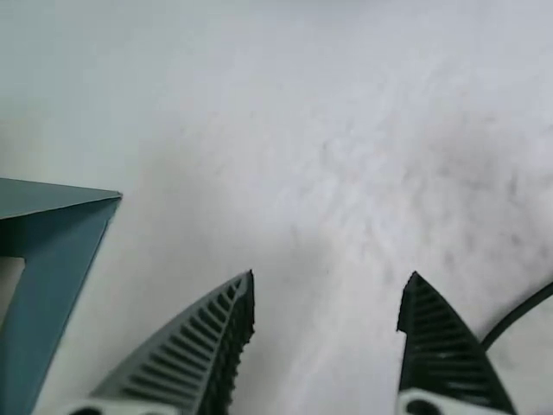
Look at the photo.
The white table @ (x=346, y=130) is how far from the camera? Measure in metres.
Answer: 0.220 metres.
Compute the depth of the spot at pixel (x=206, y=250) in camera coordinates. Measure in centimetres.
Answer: 20.3 centimetres.
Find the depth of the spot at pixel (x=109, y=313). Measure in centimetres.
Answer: 19.7 centimetres.
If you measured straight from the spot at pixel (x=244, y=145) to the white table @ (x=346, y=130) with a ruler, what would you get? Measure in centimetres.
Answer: 6.0 centimetres.
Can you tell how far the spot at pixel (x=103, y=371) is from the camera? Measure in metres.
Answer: 0.185 metres.
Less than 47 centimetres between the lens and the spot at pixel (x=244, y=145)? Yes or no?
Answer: Yes.
